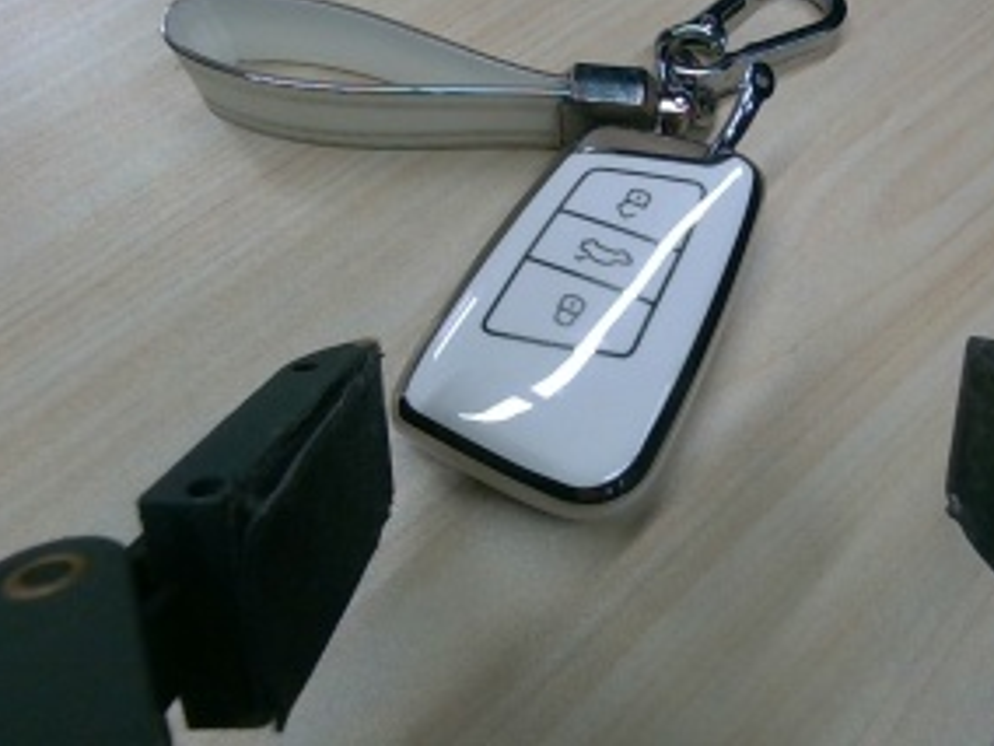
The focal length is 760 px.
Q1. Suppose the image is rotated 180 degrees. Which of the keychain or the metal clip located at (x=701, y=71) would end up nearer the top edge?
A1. the keychain

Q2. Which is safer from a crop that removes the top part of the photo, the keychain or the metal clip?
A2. the keychain

